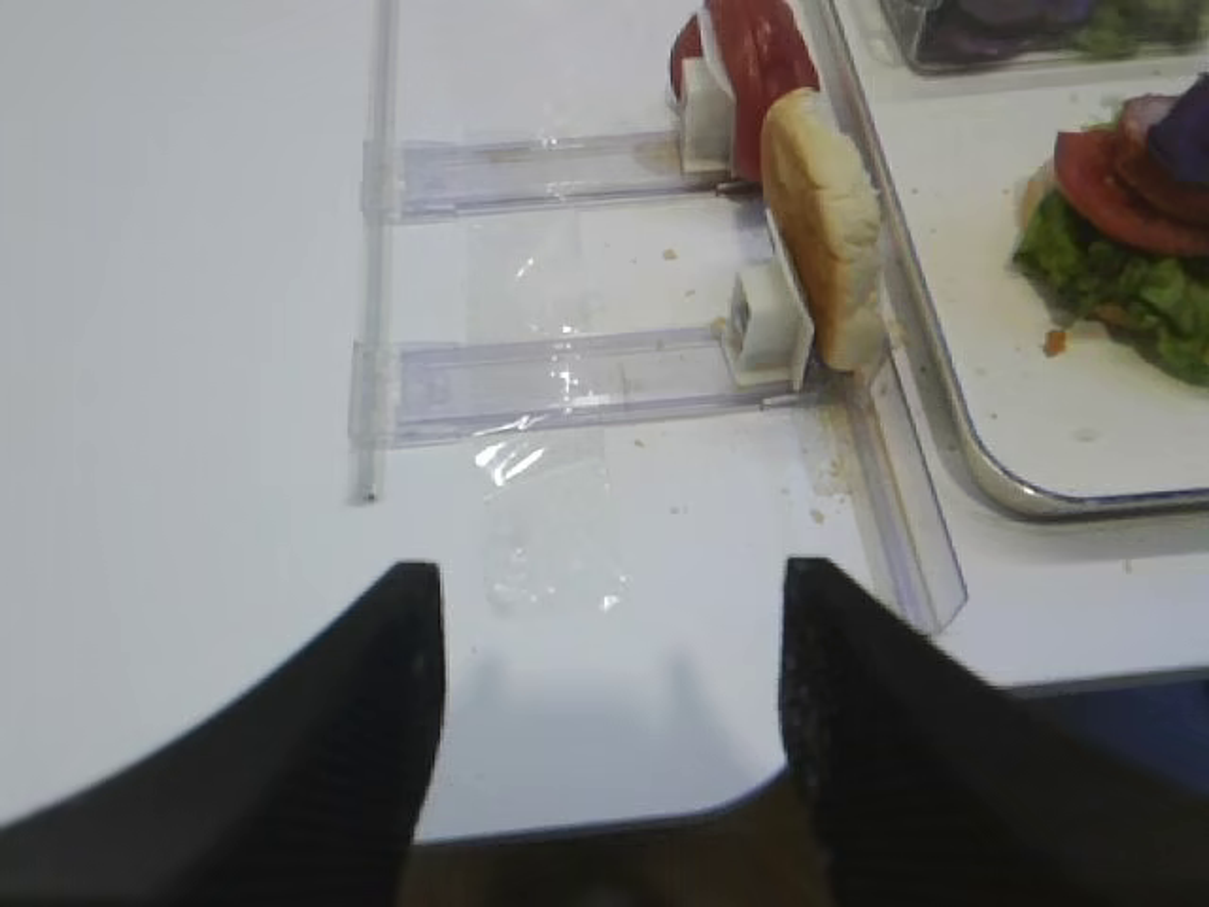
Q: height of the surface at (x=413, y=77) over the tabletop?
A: 0.00 m
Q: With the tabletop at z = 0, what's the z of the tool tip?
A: 0.16 m
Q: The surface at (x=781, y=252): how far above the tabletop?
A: 0.06 m
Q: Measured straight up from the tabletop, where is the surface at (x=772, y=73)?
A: 0.05 m
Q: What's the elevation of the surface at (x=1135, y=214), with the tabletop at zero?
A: 0.04 m
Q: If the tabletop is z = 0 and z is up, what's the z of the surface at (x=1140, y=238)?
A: 0.04 m
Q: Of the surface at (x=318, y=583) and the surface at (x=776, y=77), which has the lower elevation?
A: the surface at (x=318, y=583)
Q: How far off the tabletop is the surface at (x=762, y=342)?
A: 0.03 m
